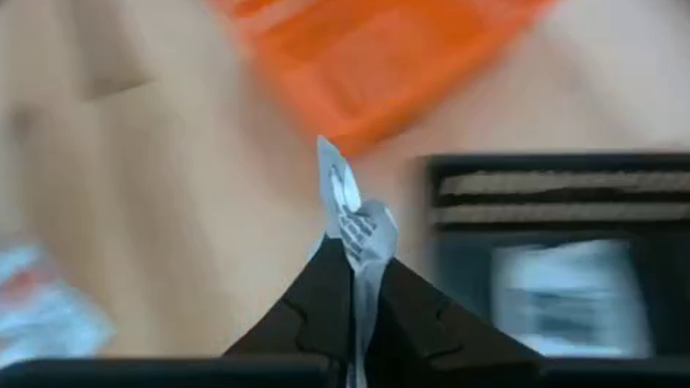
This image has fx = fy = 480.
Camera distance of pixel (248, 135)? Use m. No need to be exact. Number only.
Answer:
0.24
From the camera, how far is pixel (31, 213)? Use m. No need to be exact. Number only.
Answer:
0.22
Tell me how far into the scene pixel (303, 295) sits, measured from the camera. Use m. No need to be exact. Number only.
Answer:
0.08
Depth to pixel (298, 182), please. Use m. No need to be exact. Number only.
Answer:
0.24
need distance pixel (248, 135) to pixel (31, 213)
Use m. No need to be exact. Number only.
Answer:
0.11
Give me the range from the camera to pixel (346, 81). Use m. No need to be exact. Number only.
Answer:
0.26
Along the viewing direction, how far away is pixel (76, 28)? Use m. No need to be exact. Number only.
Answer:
0.27
